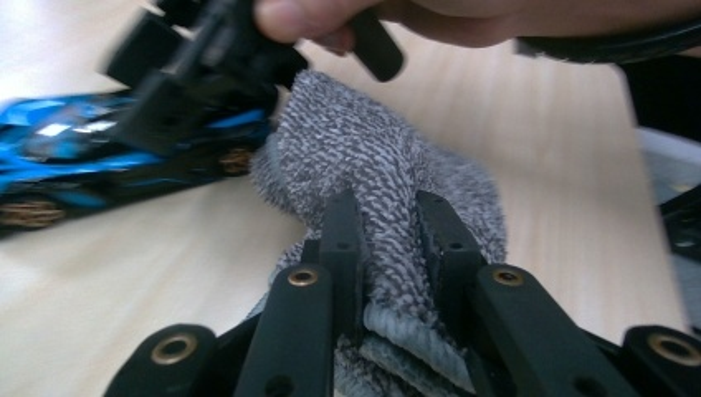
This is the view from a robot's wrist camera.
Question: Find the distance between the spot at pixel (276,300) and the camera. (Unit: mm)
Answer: 63mm

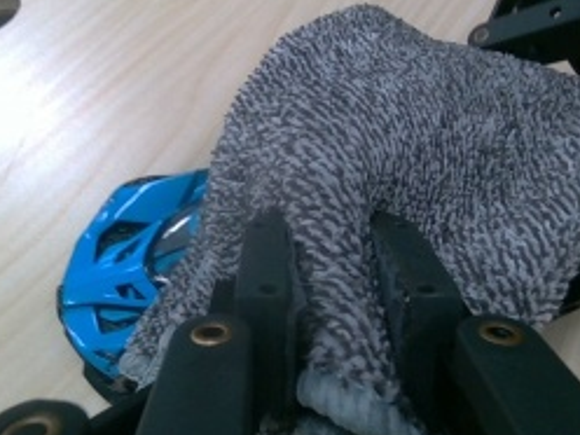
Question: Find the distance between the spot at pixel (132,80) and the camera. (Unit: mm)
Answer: 236mm

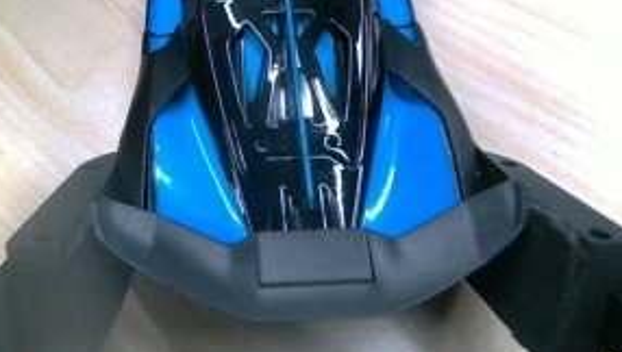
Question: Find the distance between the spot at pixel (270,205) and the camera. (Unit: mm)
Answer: 72mm

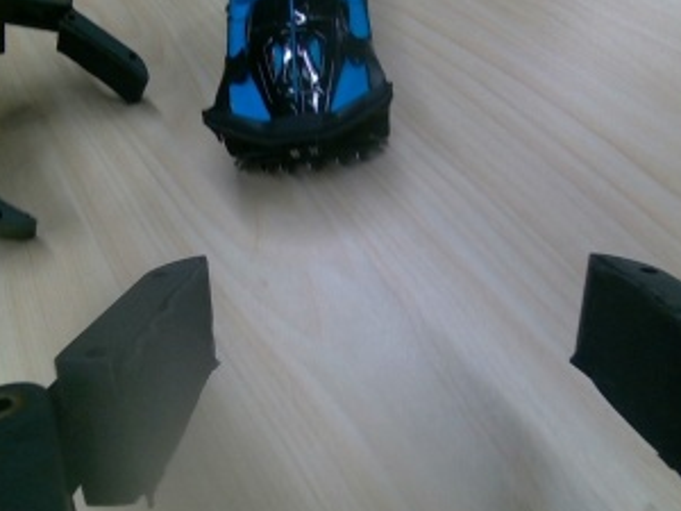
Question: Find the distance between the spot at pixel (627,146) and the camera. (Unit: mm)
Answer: 183mm

